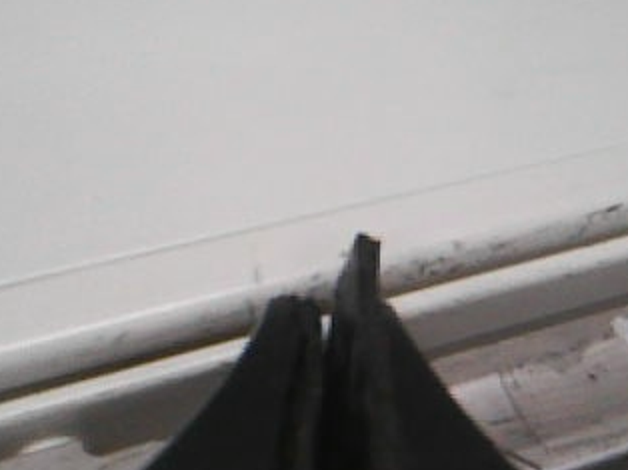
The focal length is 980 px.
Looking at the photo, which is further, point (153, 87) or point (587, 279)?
point (153, 87)

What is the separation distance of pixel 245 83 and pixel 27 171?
43 millimetres

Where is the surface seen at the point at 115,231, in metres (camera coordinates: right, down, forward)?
(-0.029, -0.001, 0.144)

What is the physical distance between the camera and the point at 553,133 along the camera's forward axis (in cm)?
16.5

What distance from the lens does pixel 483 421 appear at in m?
0.134

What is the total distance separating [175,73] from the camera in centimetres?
18.0

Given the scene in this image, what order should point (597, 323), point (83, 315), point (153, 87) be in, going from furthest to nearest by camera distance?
point (153, 87)
point (597, 323)
point (83, 315)

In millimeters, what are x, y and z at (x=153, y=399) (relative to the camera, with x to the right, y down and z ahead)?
(-21, 22, 134)

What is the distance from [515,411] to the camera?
0.448ft

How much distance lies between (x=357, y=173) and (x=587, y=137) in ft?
0.134

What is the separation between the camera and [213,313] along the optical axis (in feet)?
0.435

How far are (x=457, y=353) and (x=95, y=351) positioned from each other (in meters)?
0.054

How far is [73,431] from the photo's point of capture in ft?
0.437

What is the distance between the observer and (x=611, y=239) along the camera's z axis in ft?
0.507

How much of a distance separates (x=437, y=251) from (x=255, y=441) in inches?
2.50

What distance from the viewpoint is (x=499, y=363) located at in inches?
5.67

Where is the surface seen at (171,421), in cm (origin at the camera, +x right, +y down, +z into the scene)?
(-1.9, 2.5, 13.8)

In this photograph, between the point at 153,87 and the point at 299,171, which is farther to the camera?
the point at 153,87

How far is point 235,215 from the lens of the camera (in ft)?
0.482

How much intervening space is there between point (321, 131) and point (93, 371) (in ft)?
0.186

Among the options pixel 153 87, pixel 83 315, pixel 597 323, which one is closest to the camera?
pixel 83 315

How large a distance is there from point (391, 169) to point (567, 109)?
0.037 m

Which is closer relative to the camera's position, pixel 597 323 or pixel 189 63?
pixel 597 323
